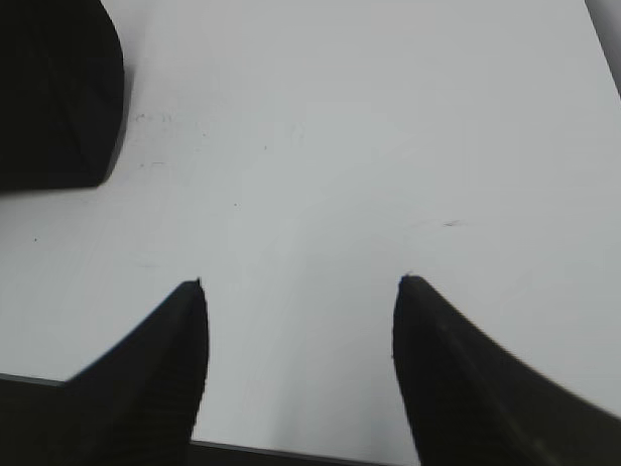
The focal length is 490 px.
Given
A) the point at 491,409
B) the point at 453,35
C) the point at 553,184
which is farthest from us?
the point at 453,35

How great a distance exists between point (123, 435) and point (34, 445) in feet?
0.03

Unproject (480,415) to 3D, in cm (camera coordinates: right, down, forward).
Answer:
(2.5, 2.6, 7.3)

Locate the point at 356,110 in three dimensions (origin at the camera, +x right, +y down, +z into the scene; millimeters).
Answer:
(43, -115, 461)

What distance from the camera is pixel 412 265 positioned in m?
0.38

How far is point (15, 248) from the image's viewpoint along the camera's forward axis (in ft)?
1.28

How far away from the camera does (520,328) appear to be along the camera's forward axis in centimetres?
35.5

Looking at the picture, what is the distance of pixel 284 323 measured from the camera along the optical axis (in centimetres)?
35.9

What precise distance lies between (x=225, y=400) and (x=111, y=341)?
0.09 metres

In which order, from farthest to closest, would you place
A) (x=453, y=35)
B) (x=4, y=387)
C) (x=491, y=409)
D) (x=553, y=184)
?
(x=453, y=35) → (x=553, y=184) → (x=4, y=387) → (x=491, y=409)

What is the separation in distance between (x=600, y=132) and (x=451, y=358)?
0.44 metres

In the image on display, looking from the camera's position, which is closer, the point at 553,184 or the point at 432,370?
the point at 432,370

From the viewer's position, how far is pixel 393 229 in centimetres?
39.6

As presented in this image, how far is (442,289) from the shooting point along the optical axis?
37.0cm

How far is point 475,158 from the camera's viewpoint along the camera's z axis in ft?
1.41

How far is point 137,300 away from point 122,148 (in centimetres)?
14.8

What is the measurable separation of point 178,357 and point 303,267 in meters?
0.29

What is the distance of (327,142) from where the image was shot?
0.44 meters

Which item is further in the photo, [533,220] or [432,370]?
[533,220]

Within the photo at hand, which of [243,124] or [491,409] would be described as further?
[243,124]

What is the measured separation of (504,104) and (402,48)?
0.12 m

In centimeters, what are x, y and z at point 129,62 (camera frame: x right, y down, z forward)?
(-18.2, -17.2, 49.5)

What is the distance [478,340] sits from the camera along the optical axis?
3.58 inches
